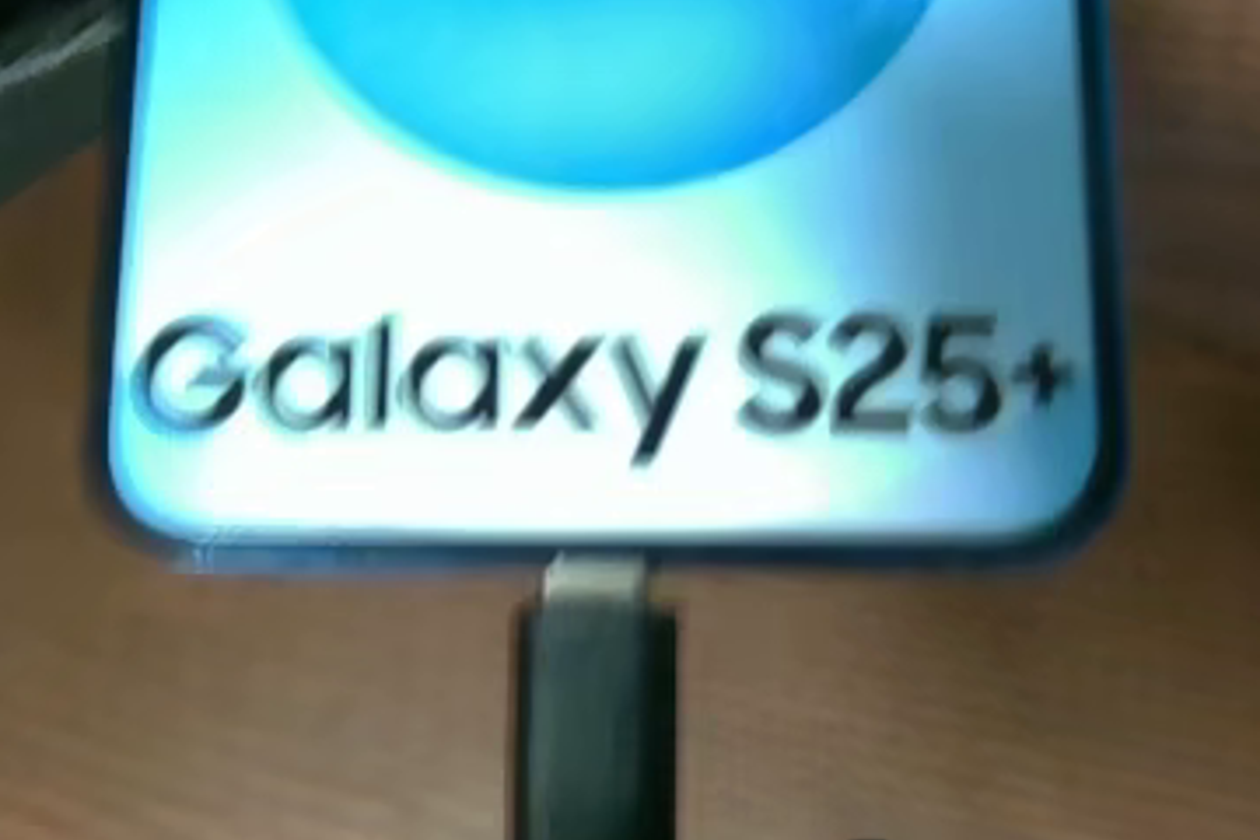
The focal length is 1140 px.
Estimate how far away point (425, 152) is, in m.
0.081
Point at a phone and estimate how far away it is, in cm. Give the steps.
Location: (617, 215)
Edge pixels: (110, 248), (1114, 248)
Apparent size = 1114 − 110 = 1004 px
True size ≈ 7.1 cm
Depth = focal length × true size ÷ apparent size = 1140 × 7.1 ÷ 1004 = 8.1 cm
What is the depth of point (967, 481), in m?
0.075
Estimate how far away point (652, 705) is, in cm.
8.0
